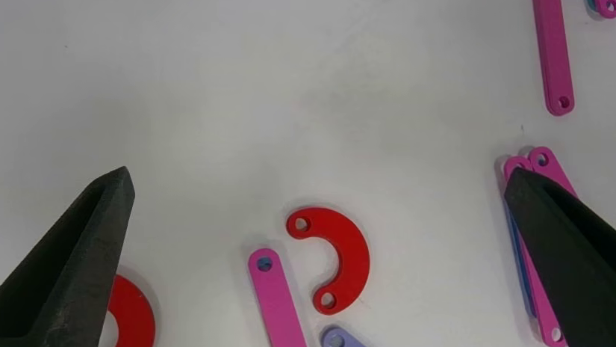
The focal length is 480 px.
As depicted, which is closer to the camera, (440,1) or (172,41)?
(172,41)

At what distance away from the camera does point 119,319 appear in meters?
0.269

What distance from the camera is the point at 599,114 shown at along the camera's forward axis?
36.9 centimetres

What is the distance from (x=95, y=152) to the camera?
29.5 centimetres

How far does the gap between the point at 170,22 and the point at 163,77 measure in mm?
39

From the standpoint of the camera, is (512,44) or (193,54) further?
(512,44)

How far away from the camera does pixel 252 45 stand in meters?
0.329

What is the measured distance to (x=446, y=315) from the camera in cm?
31.6

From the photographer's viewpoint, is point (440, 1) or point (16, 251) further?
point (440, 1)

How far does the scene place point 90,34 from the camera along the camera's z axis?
0.310 meters

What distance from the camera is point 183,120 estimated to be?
30.9 cm

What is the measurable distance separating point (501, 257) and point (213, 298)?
195 mm

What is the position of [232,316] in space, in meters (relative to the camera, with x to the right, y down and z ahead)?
(-0.047, 0.088, 0.290)

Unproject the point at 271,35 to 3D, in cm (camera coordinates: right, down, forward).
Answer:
(-2.5, -9.3, 33.3)

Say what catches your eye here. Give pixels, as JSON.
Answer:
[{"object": "red half-ring", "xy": [353, 254]}]

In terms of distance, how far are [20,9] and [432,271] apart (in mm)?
317

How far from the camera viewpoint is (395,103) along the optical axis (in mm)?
339

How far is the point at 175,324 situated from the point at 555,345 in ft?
0.806
